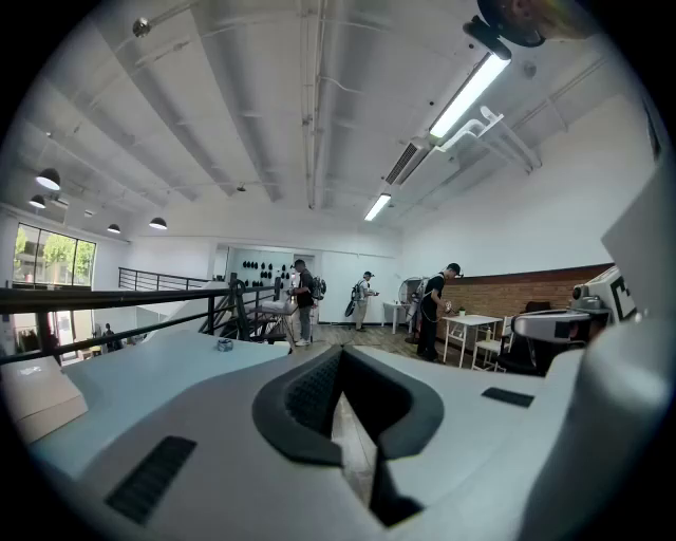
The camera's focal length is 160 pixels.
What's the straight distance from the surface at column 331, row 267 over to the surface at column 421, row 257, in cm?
246.0 cm
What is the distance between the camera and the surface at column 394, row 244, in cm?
475.8 cm
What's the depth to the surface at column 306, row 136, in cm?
198.6 cm
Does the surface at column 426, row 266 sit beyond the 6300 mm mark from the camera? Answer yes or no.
No
